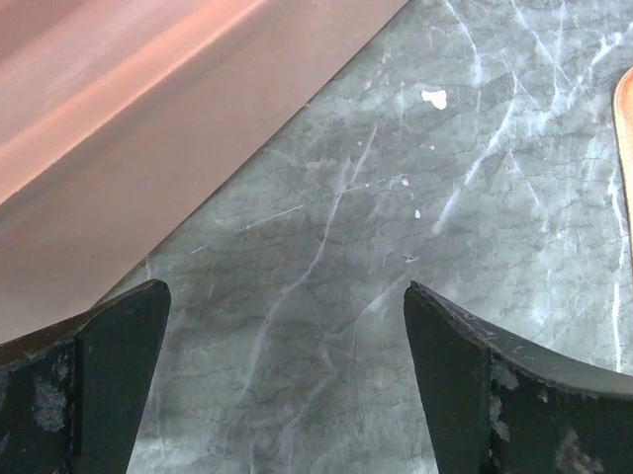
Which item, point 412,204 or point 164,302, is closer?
point 164,302

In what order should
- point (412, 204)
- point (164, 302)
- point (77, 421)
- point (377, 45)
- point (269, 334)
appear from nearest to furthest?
point (77, 421) → point (164, 302) → point (269, 334) → point (412, 204) → point (377, 45)

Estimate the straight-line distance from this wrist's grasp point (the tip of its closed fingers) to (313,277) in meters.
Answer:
0.029

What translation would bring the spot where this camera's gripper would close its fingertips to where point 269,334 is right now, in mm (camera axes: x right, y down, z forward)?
(-7, 20, 20)

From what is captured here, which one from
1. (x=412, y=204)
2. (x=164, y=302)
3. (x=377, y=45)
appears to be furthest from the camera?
(x=377, y=45)

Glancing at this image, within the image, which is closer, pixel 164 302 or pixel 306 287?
pixel 164 302

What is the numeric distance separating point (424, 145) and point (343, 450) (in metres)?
0.134

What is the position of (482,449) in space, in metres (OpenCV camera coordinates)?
(0.033, 0.043, 0.086)

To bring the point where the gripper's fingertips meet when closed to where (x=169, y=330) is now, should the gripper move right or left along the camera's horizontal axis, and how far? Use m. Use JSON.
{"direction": "left", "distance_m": 0.047}

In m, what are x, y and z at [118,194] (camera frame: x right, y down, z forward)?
(-0.086, -0.019, 0.181)

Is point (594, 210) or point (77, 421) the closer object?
point (77, 421)

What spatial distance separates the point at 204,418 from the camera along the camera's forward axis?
0.157 meters

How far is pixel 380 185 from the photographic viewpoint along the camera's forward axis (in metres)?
0.191

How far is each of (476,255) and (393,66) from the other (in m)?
0.101

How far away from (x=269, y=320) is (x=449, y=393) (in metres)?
0.083

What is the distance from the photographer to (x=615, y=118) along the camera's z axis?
0.208 metres

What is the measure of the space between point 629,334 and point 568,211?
5.5 centimetres

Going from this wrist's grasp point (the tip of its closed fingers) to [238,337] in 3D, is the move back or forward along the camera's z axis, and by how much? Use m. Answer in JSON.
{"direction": "forward", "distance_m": 0.019}

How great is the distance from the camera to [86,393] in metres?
0.092

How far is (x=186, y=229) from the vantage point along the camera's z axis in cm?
18.1

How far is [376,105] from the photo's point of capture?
20.5 cm

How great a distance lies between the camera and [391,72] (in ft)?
0.695

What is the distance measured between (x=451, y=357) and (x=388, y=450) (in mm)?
73

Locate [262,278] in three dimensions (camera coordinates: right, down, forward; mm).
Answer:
(-22, 17, 176)

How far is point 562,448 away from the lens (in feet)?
0.201

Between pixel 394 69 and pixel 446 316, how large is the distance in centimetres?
14.6

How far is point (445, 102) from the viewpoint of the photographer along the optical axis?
208mm
